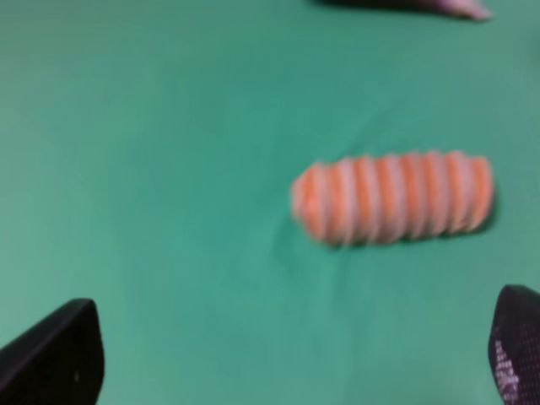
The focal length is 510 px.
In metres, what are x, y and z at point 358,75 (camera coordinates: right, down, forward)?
(0.064, -0.100, 0.394)

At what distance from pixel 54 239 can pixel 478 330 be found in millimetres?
270

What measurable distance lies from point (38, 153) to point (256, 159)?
0.495 ft

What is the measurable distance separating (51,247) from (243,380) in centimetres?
14.8

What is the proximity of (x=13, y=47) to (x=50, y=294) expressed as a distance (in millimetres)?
209

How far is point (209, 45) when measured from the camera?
15.80 inches

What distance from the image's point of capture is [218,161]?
35.8 cm

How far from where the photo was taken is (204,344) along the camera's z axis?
0.986 ft

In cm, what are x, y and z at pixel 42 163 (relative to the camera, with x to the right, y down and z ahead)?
(-15.9, -2.9, 35.5)

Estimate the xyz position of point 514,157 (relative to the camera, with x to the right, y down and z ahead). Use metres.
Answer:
(0.171, -0.035, 0.368)

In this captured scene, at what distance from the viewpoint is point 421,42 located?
0.41 meters

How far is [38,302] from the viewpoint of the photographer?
1.016 ft

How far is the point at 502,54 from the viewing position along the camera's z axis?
0.41 metres

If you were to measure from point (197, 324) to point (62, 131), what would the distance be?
17.3 cm

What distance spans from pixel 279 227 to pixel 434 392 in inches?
5.29

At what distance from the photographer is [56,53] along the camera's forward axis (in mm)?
398

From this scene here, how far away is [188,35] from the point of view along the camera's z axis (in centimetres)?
40.5

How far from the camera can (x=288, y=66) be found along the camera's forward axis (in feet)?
1.30
